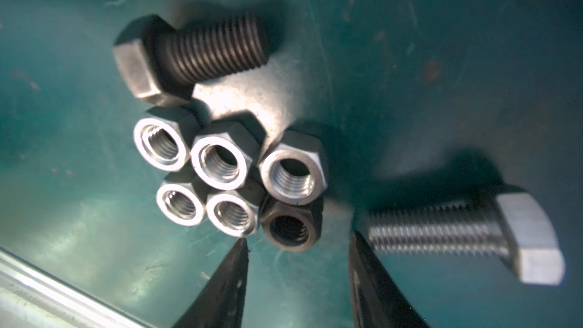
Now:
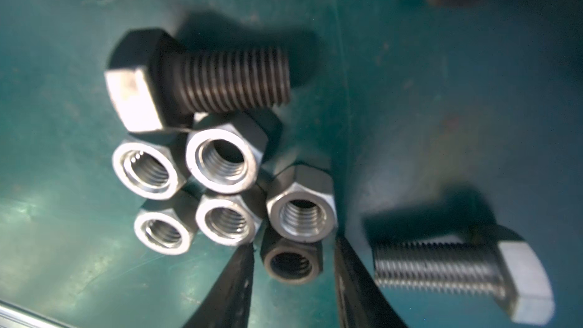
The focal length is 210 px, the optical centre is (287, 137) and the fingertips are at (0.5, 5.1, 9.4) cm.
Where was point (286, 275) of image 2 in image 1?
[287, 242]
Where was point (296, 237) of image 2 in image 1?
[289, 200]
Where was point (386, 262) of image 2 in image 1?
[382, 227]
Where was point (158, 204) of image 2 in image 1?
[173, 177]
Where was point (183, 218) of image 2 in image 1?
[198, 193]
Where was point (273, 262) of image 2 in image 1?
[272, 227]
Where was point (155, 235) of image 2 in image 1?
[173, 206]
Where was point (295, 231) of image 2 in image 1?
[288, 194]
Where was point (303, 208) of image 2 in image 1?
[295, 176]
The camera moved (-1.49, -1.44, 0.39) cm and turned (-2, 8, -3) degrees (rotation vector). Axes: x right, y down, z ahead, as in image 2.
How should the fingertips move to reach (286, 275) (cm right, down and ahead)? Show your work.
In image 1: (287, 242)
Lens distortion: small
Corrected for the turn = (287, 242) rotated by (2, -8, 3) degrees = (252, 233)
Shift in y = 233 - 275 = -42 px
Pixels from centre = 233 - 137 = 96 px
Depth = (focal length * move down - pixels from centre * move ahead) / shift = (210 * (-1.44) - 96 * 0.39) / (-42) = (-302.4 - 37.44) / (-42) = -339.84 / (-42) = 8.1 cm
Right of the camera ≈ 0.0 cm
Down from the camera ≈ 5.0 cm
Offset = (right, down, depth) - fingertips = (0.0, 5.0, 8.1) - (0.5, 5.1, 9.4) = (-0.5, -0.1, -1.3) cm
Between the fingers? yes
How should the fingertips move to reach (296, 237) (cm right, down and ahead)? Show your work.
In image 1: (289, 200)
Lens distortion: small
Corrected for the turn = (289, 200) rotated by (2, -8, 3) degrees = (257, 192)
Shift in y = 192 - 237 = -45 px
Pixels from centre = 192 - 137 = 55 px
Depth = (focal length * move down - pixels from centre * move ahead) / shift = (210 * (-1.44) - 55 * 0.39) / (-45) = (-302.4 - 21.45) / (-45) = -323.85 / (-45) = 7.2 cm
Right of the camera ≈ 0.3 cm
Down from the camera ≈ 3.2 cm
Offset = (right, down, depth) - fingertips = (0.3, 3.2, 7.2) - (0.5, 5.1, 9.4) = (-0.2, -1.9, -2.2) cm
Between the fingers? no
